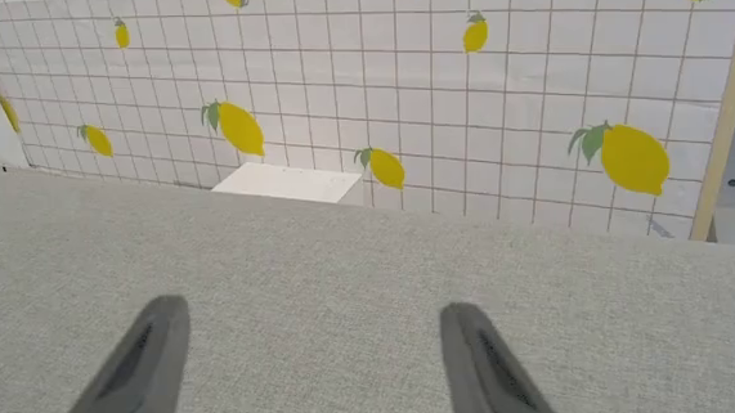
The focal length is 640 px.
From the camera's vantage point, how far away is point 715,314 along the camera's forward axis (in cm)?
31.9

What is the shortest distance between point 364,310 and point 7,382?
18.2 cm

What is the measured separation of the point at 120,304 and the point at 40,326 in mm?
44

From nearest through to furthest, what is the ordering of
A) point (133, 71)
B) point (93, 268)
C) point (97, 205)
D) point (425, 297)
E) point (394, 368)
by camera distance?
point (394, 368)
point (425, 297)
point (93, 268)
point (97, 205)
point (133, 71)

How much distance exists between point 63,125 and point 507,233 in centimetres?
106.7

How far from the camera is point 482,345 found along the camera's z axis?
98 millimetres

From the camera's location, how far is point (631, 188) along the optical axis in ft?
2.810

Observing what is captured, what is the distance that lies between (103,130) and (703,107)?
3.149 feet

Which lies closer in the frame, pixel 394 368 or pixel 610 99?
pixel 394 368

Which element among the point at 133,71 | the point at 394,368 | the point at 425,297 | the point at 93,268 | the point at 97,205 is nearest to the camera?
the point at 394,368

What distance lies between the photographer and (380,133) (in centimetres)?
95.3

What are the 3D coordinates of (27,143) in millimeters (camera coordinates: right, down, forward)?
(-707, -135, 1270)

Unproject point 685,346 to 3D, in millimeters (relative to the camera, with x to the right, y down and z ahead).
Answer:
(142, 63, 296)

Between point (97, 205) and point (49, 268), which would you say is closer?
point (49, 268)

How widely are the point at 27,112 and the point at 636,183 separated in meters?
1.095

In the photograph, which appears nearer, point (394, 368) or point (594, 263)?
point (394, 368)

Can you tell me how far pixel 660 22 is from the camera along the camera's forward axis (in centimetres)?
76.2

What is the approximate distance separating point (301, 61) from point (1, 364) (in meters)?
0.716

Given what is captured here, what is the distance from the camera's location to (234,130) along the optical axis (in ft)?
3.448

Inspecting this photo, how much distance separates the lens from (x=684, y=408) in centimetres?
26.2

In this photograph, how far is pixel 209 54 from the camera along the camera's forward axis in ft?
3.284

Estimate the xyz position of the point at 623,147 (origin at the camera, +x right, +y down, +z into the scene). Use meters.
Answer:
(0.317, -0.071, 0.838)

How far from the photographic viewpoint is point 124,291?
352mm
